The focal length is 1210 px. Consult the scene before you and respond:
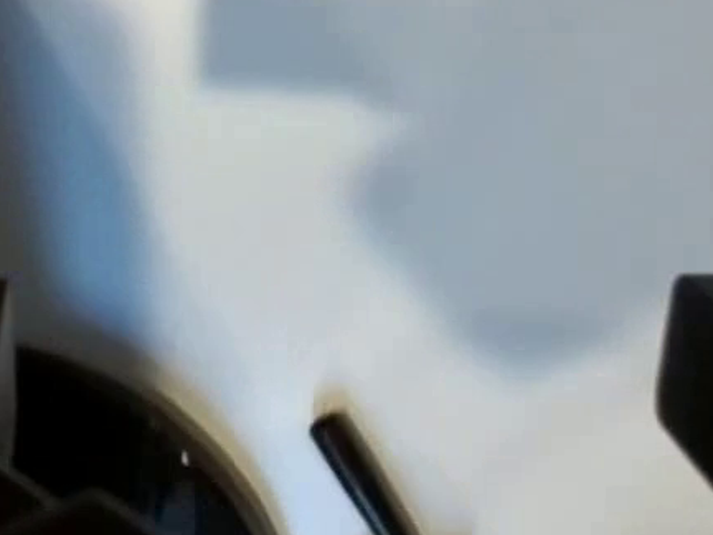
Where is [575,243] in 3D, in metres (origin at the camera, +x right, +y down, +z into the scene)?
(0.056, -0.007, 0.340)

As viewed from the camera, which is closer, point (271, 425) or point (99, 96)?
point (99, 96)

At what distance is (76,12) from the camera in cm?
31.7

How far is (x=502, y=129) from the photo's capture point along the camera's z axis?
0.328 m

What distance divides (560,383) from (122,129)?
0.140 meters

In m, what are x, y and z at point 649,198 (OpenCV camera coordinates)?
(0.074, -0.018, 0.335)

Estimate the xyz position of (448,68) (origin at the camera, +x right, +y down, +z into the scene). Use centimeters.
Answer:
(2.3, -5.2, 32.2)

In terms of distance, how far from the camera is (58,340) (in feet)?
1.158

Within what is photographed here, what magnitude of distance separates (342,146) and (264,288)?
0.047 m

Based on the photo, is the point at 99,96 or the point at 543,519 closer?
the point at 99,96

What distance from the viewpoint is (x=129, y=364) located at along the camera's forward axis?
14.02 inches

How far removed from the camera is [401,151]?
1.085 ft

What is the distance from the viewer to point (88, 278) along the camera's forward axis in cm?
34.6

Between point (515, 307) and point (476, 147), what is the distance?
0.154ft

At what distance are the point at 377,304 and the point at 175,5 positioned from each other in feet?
0.329

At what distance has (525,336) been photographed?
35.0 centimetres

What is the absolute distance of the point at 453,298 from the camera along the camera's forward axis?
0.346m

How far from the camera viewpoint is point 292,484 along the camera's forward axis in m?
0.370

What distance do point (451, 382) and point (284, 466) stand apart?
0.183ft

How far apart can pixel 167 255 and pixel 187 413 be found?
0.167 feet
